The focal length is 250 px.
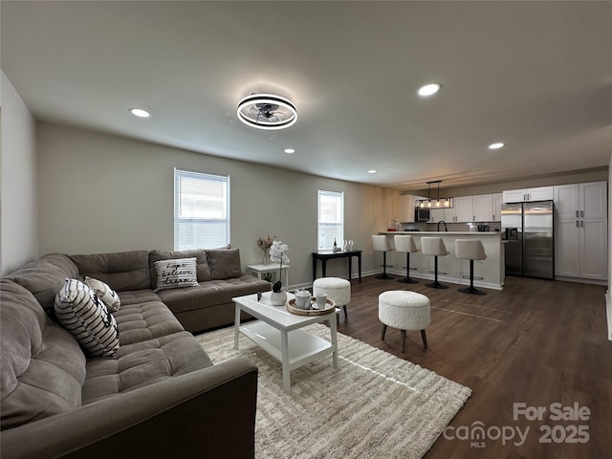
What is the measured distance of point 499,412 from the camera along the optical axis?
165cm

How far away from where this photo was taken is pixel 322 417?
1.60 metres

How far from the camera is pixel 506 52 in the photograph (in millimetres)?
1582

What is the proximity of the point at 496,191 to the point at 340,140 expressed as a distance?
582cm

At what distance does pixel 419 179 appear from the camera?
5.74 m

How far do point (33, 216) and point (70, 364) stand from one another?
7.84 ft

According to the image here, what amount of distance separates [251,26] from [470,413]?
2.79m

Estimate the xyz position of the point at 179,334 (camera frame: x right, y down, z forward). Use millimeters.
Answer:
(-954, 789, 1848)

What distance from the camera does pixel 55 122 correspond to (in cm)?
272

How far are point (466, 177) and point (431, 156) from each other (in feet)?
7.91

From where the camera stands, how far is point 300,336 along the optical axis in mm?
2371

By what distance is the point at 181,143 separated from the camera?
3.36 m

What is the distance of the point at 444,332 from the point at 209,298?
2.77 m

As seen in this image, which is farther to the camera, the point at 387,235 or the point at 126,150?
the point at 387,235

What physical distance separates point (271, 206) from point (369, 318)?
2558 mm

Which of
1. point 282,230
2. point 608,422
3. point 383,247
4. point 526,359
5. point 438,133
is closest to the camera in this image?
point 608,422

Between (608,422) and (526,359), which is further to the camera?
(526,359)

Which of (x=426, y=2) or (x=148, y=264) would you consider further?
(x=148, y=264)

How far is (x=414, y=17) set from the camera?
1332 millimetres

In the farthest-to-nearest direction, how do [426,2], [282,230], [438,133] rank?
[282,230] > [438,133] > [426,2]

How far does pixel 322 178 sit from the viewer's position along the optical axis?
5441mm

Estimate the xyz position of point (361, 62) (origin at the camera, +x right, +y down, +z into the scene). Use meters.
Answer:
(0.39, -1.16, 1.70)

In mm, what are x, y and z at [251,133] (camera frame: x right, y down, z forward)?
(-664, -1160, 2961)
